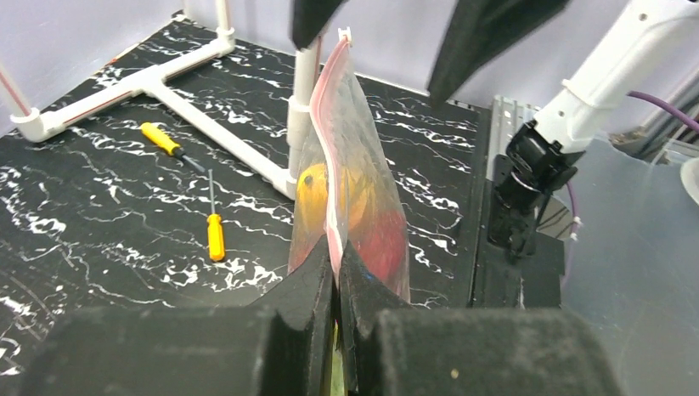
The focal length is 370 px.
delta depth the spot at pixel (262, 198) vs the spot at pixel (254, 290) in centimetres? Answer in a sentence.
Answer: Relative to the camera, the spot at pixel (262, 198) is deeper than the spot at pixel (254, 290) by 9.0 cm.
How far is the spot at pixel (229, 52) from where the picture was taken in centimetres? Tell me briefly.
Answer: The depth of the spot at pixel (229, 52) is 76.3 cm.
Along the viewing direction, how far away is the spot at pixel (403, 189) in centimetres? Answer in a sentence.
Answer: Along the camera's viewing axis, the spot at pixel (403, 189) is 59.3 cm out.
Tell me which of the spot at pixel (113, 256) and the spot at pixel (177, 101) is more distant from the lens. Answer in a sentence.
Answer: Of the spot at pixel (113, 256) and the spot at pixel (177, 101), the more remote from the camera is the spot at pixel (177, 101).
